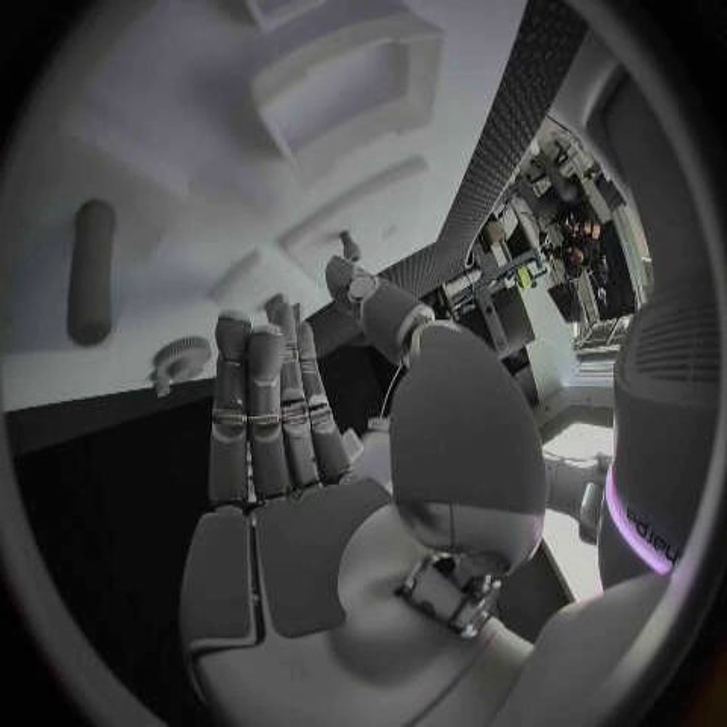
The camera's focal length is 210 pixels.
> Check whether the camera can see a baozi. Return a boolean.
false
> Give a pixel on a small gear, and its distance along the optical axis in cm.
[182, 362], 15.3 cm
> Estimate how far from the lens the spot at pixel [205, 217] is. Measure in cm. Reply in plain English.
The distance between the lens and the spot at pixel [205, 217] is 7.4 cm.
